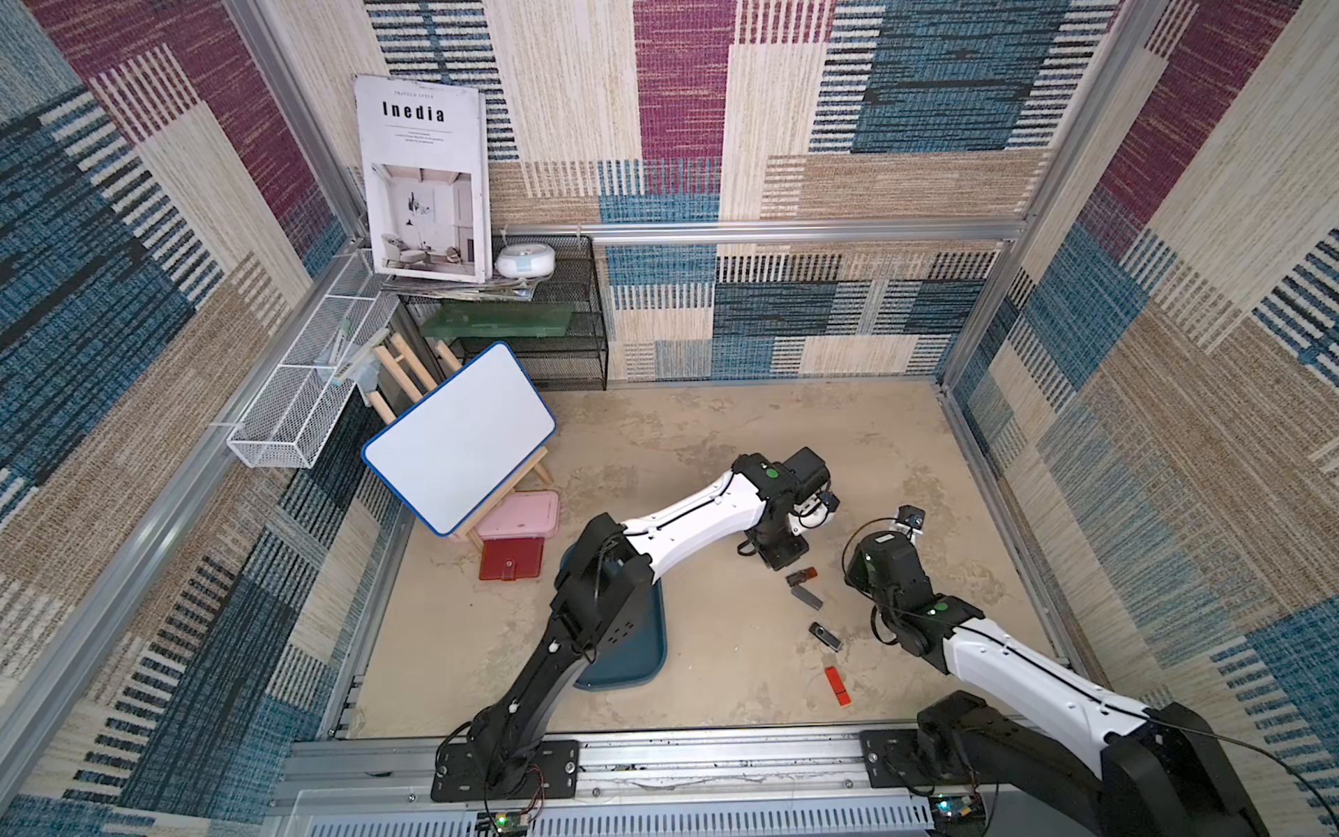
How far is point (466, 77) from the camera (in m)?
0.773
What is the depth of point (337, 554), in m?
0.880
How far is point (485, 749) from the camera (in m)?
0.642
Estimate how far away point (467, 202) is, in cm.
80.4
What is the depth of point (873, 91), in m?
0.804
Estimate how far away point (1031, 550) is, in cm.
100.6
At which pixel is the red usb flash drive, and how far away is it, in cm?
(834, 681), 82.9 cm
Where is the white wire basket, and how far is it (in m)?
(286, 428), 0.709 m
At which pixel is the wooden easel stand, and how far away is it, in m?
(406, 384), 0.828 m
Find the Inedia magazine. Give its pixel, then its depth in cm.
(428, 144), 77.5 cm
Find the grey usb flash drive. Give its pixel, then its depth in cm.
(798, 591), 91.2 cm
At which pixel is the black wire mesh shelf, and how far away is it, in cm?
(578, 363), 121.8 cm
